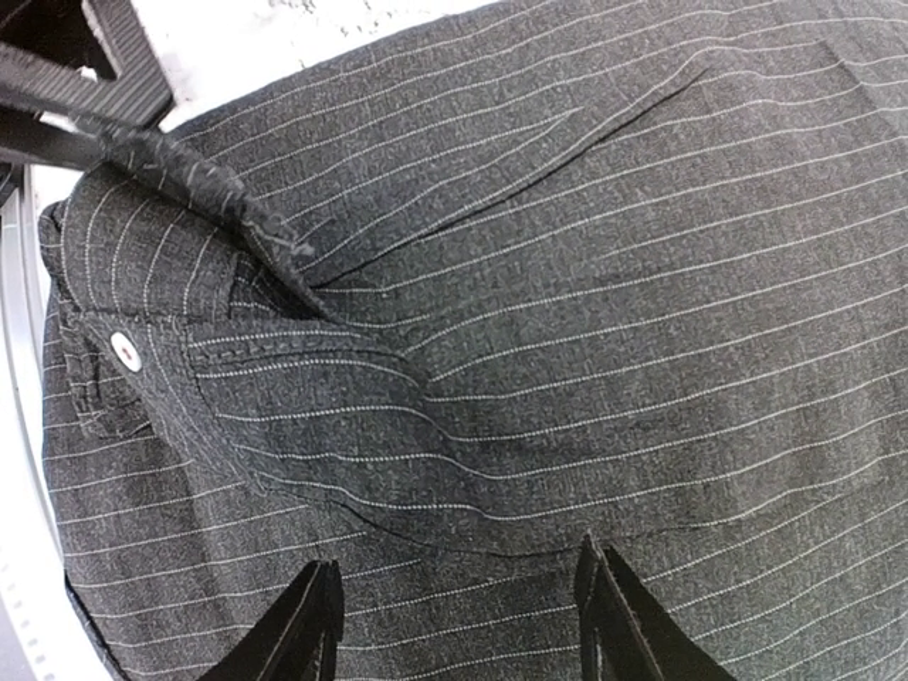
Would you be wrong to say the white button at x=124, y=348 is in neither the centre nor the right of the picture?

no

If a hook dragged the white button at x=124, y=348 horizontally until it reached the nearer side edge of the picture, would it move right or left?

left

